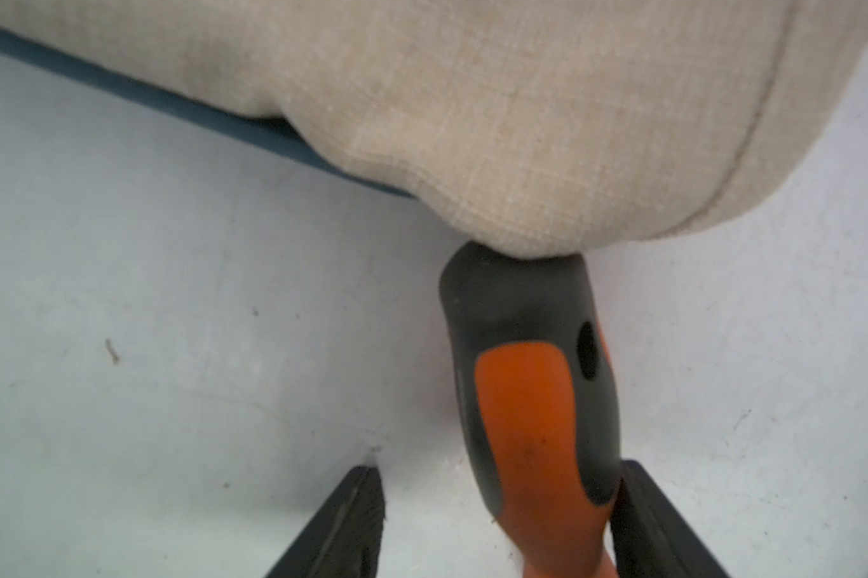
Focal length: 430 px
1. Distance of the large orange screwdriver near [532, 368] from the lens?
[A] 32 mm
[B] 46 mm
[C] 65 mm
C
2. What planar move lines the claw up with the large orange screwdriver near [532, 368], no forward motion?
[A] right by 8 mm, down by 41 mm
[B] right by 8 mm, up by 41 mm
B
